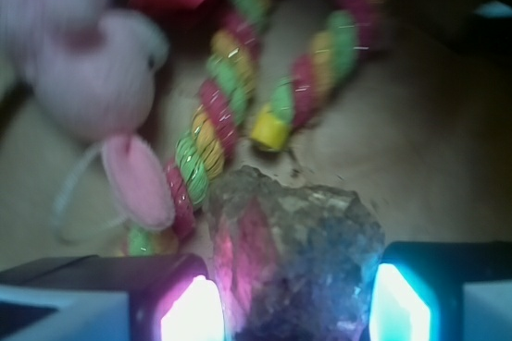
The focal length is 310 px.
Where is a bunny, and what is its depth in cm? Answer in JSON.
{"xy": [89, 57], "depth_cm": 7.5}
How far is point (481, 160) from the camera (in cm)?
12.0
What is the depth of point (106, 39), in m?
0.08
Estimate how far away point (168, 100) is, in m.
0.12
